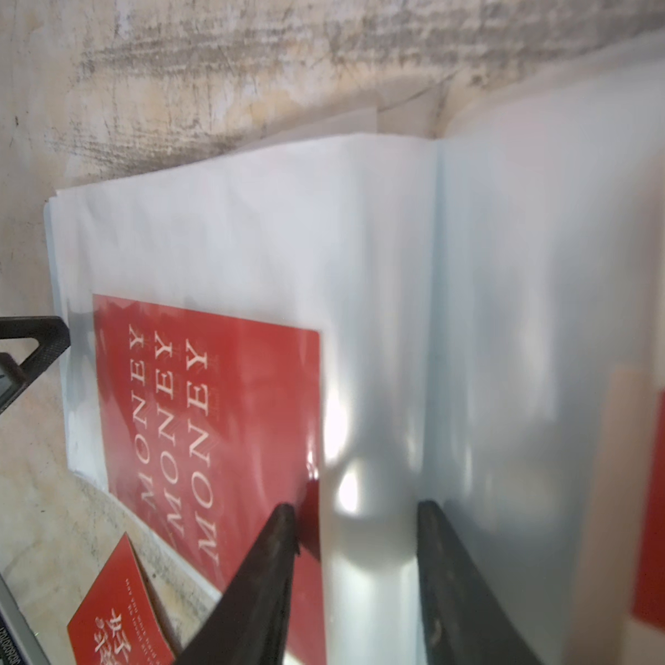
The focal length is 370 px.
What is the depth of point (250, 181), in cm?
10.3
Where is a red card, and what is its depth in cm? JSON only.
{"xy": [205, 382], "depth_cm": 11.7}
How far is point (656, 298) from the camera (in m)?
0.07
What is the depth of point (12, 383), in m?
0.14
